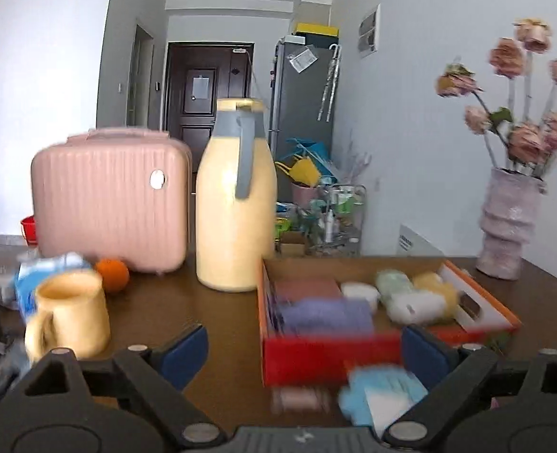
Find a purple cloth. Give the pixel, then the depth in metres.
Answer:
(323, 316), 0.450 metres

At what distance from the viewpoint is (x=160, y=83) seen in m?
4.286

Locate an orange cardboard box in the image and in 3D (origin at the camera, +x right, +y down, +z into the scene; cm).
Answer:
(332, 359), at (5.5, 13.7, 34.6)

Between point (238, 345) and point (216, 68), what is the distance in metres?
4.714

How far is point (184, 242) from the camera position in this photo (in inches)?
23.96

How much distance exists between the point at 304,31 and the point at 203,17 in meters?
2.018

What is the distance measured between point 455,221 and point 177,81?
14.148 feet

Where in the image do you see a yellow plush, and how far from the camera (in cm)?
(439, 287), 49.9 cm

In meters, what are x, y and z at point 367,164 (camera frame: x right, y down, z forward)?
(0.573, -0.407, 2.240)

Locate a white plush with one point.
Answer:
(418,306)

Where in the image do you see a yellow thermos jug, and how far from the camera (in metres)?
(235, 199), 0.541 metres

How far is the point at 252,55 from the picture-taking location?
4.441 m

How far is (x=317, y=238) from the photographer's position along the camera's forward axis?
7.966 feet

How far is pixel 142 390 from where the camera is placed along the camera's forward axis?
73 millimetres

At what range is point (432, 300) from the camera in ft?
1.561

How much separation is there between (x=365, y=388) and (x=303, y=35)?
3.335 m

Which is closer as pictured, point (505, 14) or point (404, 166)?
point (505, 14)

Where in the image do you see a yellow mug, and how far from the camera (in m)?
[71, 316], 0.358 m

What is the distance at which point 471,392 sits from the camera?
6.7 cm

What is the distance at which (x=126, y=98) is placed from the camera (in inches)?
123.06

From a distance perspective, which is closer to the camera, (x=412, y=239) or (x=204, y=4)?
(x=412, y=239)

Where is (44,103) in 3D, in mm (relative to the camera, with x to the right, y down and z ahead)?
(-1913, -1007, 2302)
